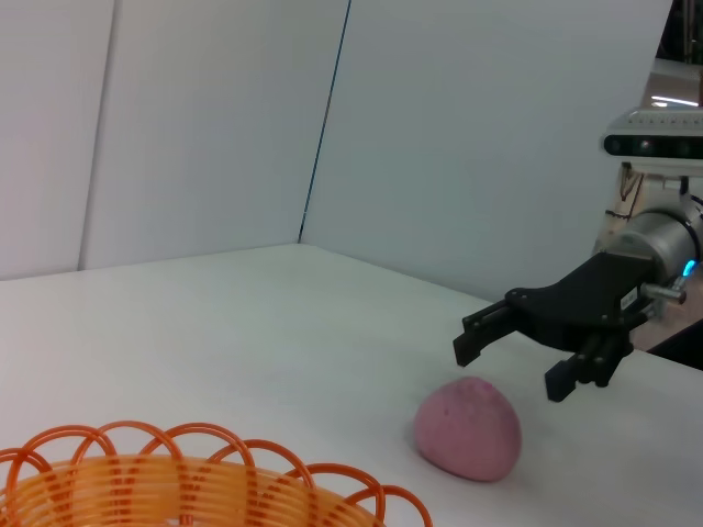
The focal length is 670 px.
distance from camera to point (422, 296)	74 centimetres
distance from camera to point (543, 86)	74 centimetres
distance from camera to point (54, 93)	51 centimetres
